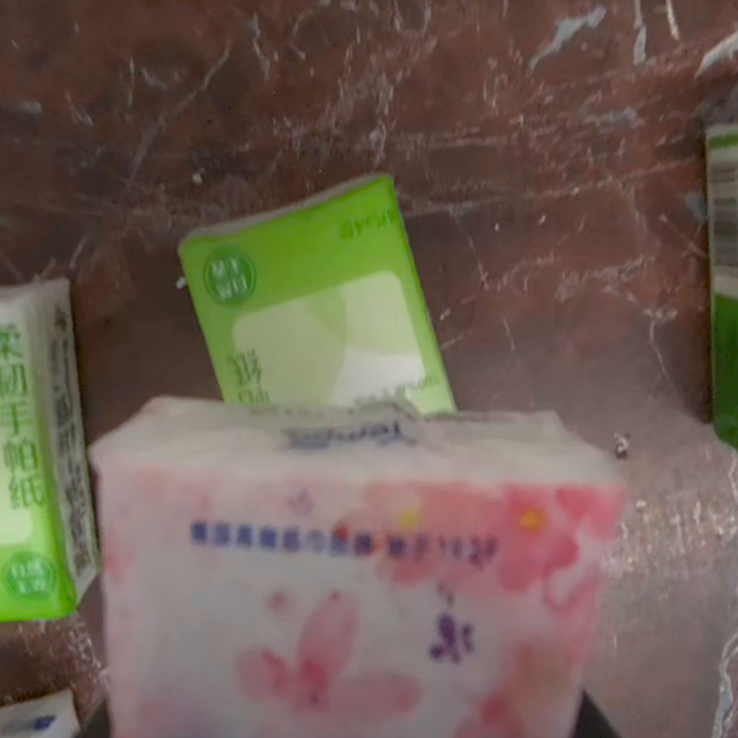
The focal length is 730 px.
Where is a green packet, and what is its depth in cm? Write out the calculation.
Location: (306, 289)
Opposite edges: (209, 350), (420, 291)
Size in pixels = sqrt((420 - 209)^2 + (350 - 291)^2) = 219 px
Actual size ≈ 4.9 cm
Distance = focal length * actual size / size in pixels = 730 * 4.9 / 219 = 16.3 cm
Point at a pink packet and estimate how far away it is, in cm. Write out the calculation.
Location: (357, 573)
Opposite edges: (108, 677), (579, 677)
Size in pixels = 579 - 108 = 471 px
Actual size ≈ 4.4 cm
Distance = focal length * actual size / size in pixels = 730 * 4.4 / 471 = 6.8 cm
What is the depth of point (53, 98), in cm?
18.6
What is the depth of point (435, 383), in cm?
16.6
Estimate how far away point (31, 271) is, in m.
0.191
